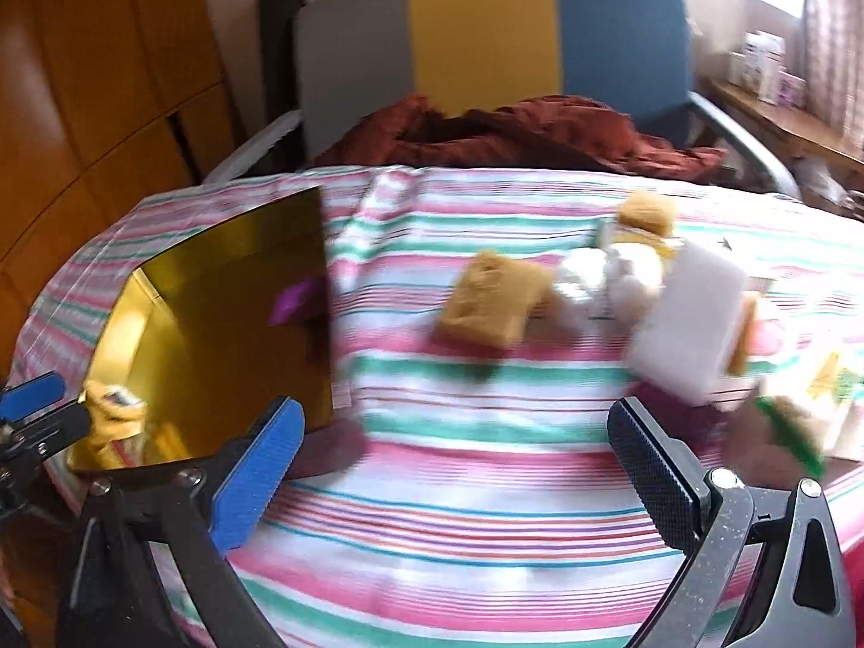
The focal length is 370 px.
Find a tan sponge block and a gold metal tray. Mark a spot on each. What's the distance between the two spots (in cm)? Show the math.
Tan sponge block: pixel (491, 302), depth ≈ 24.7 cm
Gold metal tray: pixel (187, 337), depth ≈ 29.4 cm
Gap across the image ≈ 29.7 cm
Depth gap = 29.4 - 24.7 = 4.7 cm
Total distance = √(gap across the image² + depth gap²) = √(29.7² + 4.7²) = 30.1 cm
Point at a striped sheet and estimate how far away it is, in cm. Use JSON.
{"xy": [487, 518], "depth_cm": 17.1}
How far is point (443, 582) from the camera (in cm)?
14.5
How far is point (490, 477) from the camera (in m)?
0.189
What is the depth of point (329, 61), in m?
0.847
